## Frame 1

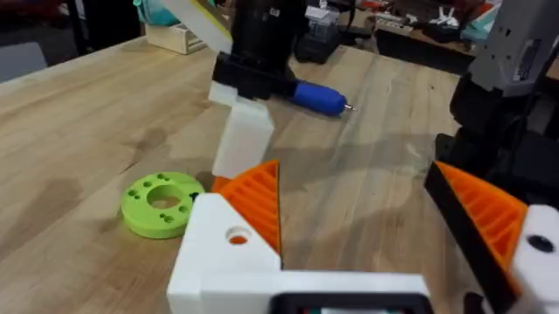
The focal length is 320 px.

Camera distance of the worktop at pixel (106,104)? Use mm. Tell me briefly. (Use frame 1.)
Roughly 519 millimetres.
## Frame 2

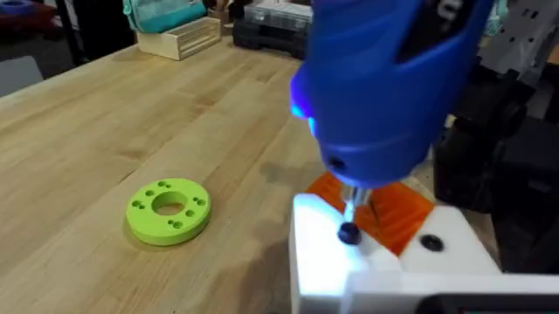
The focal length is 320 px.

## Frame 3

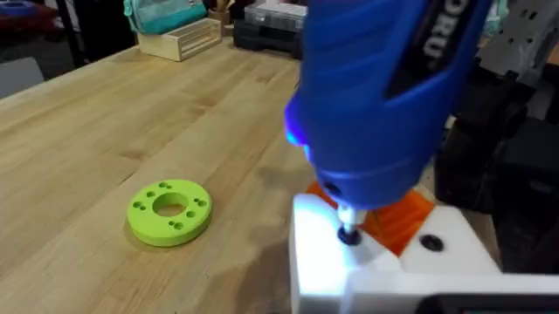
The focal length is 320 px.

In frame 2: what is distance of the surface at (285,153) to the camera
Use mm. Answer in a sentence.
That's 482 millimetres.
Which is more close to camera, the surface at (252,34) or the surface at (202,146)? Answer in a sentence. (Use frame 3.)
The surface at (202,146) is closest.
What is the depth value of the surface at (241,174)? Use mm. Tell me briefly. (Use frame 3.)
Roughly 435 millimetres from the viewpoint.
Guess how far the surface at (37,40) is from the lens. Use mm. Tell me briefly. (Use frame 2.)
Close to 2853 millimetres.
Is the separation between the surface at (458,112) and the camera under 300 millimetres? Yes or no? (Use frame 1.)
no
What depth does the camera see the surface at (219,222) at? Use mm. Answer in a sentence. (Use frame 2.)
That's 363 millimetres.
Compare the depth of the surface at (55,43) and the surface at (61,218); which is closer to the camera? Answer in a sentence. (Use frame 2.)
The nearer one is the surface at (61,218).
